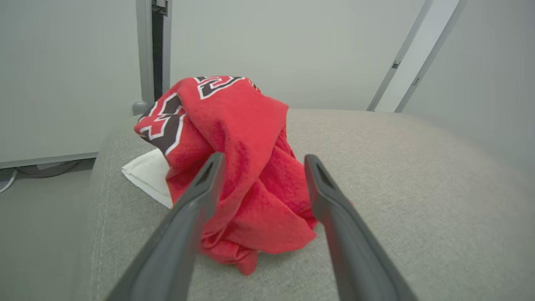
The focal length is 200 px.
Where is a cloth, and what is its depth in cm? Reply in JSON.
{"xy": [214, 115], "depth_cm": 13.1}
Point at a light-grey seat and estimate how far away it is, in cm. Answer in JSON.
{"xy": [444, 204], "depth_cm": 27.5}
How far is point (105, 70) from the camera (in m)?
0.48
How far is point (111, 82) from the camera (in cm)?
50.4
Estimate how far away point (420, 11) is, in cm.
89.3
